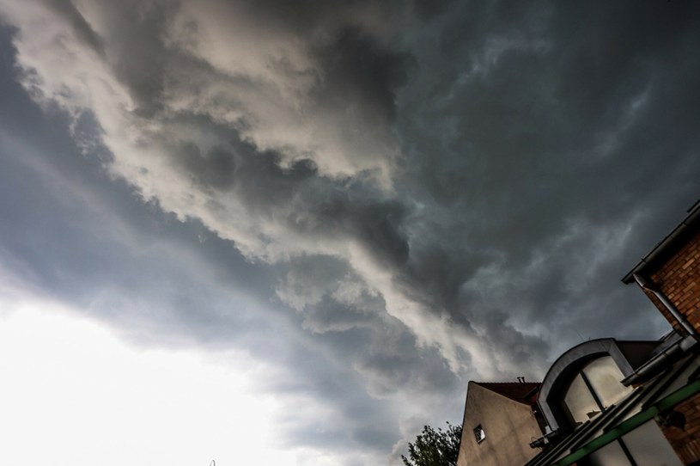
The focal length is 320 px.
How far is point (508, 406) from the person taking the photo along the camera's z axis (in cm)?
1852

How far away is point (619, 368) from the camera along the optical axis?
1185cm

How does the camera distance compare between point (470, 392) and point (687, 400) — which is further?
point (470, 392)

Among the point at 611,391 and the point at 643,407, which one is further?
the point at 611,391

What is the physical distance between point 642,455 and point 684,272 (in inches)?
186

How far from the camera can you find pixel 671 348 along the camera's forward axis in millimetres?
8570

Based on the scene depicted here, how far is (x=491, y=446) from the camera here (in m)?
19.5

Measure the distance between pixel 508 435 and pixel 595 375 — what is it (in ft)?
24.8

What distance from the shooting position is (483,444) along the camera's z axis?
20234 mm

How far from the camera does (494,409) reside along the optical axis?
19734mm

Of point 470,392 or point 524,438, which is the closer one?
point 524,438

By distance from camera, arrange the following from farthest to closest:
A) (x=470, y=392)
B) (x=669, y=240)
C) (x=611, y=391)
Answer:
(x=470, y=392), (x=611, y=391), (x=669, y=240)

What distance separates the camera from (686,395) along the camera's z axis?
21.9ft

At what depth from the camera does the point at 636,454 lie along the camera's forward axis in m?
8.18

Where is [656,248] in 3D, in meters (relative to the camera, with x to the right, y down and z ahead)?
(8.55, 0.44, 9.04)

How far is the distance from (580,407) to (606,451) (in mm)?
5547

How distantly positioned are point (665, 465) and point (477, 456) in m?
15.9

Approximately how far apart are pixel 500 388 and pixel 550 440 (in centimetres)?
735

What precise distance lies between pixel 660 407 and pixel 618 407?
2.77m

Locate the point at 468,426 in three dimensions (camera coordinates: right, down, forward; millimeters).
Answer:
(8090, 13220, 22125)

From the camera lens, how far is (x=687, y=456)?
701 cm

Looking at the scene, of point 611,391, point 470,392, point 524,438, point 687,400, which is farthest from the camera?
point 470,392

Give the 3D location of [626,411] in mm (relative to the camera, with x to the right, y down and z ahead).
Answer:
(7312, 4712, 8570)
